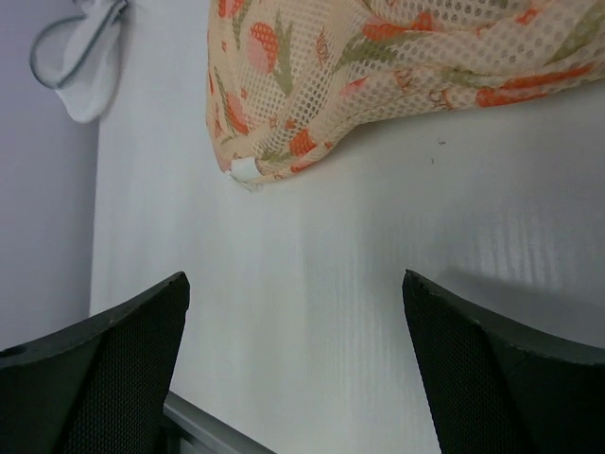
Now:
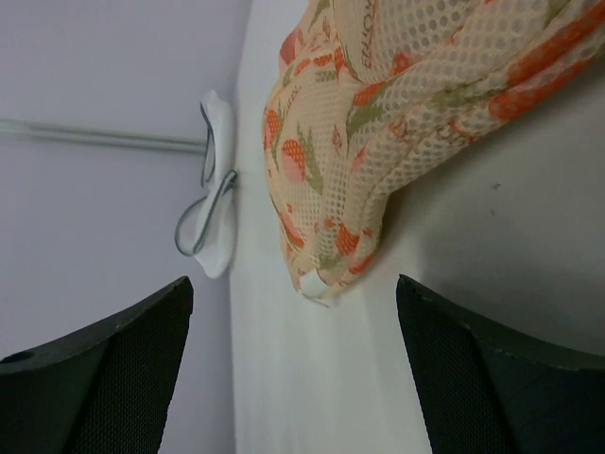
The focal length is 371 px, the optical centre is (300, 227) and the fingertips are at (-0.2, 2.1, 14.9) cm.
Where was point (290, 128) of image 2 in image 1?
[267, 11]
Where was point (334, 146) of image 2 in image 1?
[317, 54]
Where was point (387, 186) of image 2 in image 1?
[367, 117]
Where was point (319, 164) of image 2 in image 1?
[291, 63]
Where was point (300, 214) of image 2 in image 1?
[255, 103]
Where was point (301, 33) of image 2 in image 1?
out of view
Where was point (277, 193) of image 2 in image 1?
[230, 72]
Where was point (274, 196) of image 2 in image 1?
[223, 73]
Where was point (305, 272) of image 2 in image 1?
[241, 157]
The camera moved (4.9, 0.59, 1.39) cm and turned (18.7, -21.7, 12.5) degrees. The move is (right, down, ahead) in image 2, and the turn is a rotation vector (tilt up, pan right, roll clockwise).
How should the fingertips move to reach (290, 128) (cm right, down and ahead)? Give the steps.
In image 1: (267, 11)
Lens distortion: small
Corrected for the turn = (267, 11) rotated by (-18.7, 21.7, -12.5) degrees = (376, 145)
Disparity in x = 376 − 290 = 86 px
Pixels from centre = 376 − 300 = 76 px
Depth = (focal length × move right − pixels from centre × move ahead) / disparity = (371 × 4.9 − 76 × 1.39) / 86 = (1817.9 − 105.64) / 86 = 1712.26 / 86 = 19.9 cm
Right of the camera = (x − centre x) × depth / focal length = (290 − 300) × 19.9 / 371 = -0.5 cm
Down from the camera = (y − centre y) × depth / focal length = (128 − 227) × 19.9 / 371 = -5.3 cm
From the fingertips = (right, down, depth) − fingertips = (-0.5, -5.3, 19.9) − (-0.2, 2.1, 14.9) = (-0.3, -7.4, 5.0) cm
If I closed now, would that point be between the fingertips? no
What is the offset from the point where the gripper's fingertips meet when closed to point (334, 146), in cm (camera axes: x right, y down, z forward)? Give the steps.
In image 1: (317, 54)
Lens distortion: small
Corrected for the turn = (317, 54) rotated by (-18.7, 21.7, -12.5) degrees = (433, 164)
Disparity in x = 433 − 334 = 99 px
Pixels from centre = 433 − 300 = 133 px
Depth = (focal length × move right − pixels from centre × move ahead) / disparity = (371 × 4.9 − 133 × 1.39) / 99 = (1817.9 − 184.87) / 99 = 1633.03 / 99 = 16.5 cm
Right of the camera = (x − centre x) × depth / focal length = (334 − 300) × 16.5 / 371 = 1.5 cm
Down from the camera = (y − centre y) × depth / focal length = (146 − 227) × 16.5 / 371 = -3.6 cm
From the fingertips = (right, down, depth) − fingertips = (1.5, -3.6, 16.5) − (-0.2, 2.1, 14.9) = (1.7, -5.7, 1.6) cm
If I closed now, would that point be between the fingertips? no
